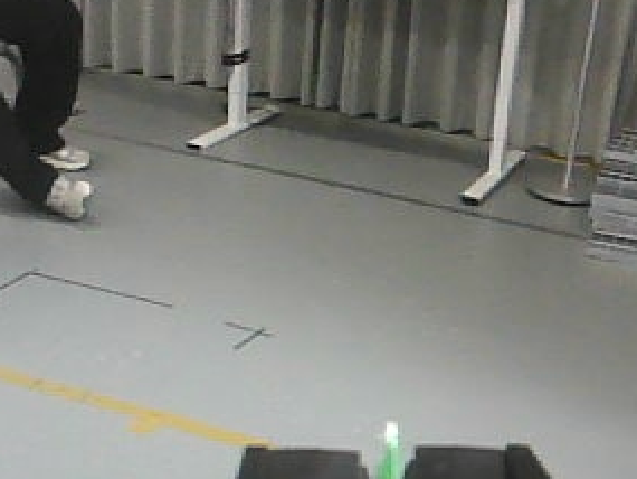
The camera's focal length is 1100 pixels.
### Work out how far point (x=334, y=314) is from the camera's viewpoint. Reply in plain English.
Looking through the camera, point (x=334, y=314) is about 2.71m away.

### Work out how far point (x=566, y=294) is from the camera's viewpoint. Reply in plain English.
Looking through the camera, point (x=566, y=294) is about 2.92m away.

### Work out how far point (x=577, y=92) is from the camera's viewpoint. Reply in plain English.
Looking through the camera, point (x=577, y=92) is about 3.82m away.

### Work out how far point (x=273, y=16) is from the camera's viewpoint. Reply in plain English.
Looking through the camera, point (x=273, y=16) is about 4.45m away.

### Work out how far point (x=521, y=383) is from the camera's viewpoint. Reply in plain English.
Looking through the camera, point (x=521, y=383) is about 2.42m away.

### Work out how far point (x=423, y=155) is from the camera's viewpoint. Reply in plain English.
Looking through the camera, point (x=423, y=155) is about 4.08m away.

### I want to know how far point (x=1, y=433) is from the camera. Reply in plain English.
Point (x=1, y=433) appears at a camera distance of 2.12m.

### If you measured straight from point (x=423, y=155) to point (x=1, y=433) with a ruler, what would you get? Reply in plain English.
The actual distance between point (x=423, y=155) and point (x=1, y=433) is close to 2.29m.

